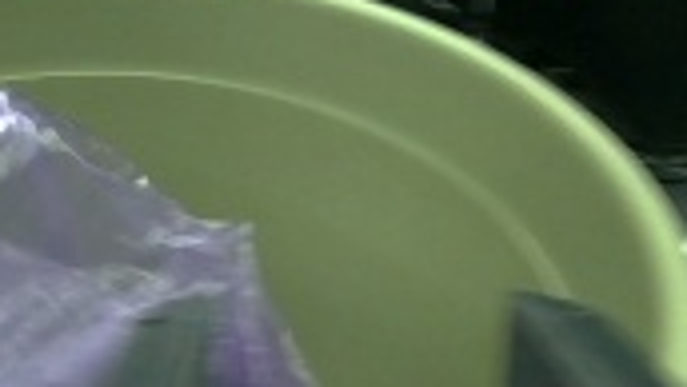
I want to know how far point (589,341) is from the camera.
Roughly 9.0 cm from the viewpoint.
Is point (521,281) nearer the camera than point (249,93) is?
yes
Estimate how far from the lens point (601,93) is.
Its depth is about 191.5 cm.
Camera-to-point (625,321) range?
The camera is 16.4 cm from point (625,321).
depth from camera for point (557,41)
It's roughly 204.4 cm from the lens.
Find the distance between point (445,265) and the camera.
It's roughly 22.3 cm from the lens.
